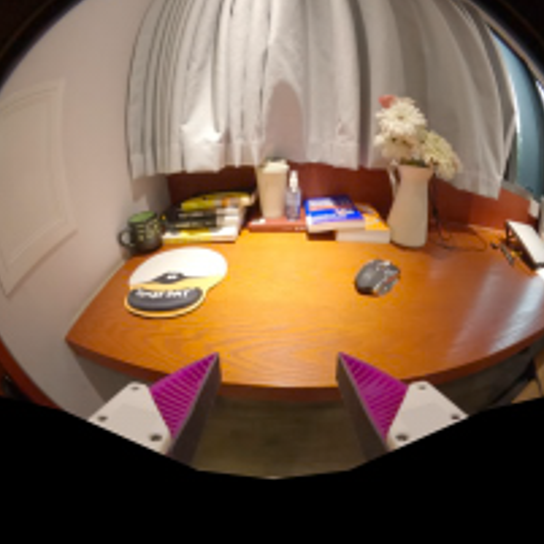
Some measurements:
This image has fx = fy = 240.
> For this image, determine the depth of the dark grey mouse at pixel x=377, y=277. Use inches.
The camera is 16.2 in from the dark grey mouse at pixel x=377, y=277.
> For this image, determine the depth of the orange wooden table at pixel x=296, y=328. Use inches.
The camera is 14.1 in from the orange wooden table at pixel x=296, y=328.
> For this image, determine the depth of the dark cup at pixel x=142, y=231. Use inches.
The camera is 21.1 in from the dark cup at pixel x=142, y=231.
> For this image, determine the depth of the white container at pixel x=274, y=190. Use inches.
The camera is 24.5 in from the white container at pixel x=274, y=190.
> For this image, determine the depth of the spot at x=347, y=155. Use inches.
The camera is 20.4 in from the spot at x=347, y=155.
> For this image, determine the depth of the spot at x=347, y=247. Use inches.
The camera is 22.3 in from the spot at x=347, y=247.
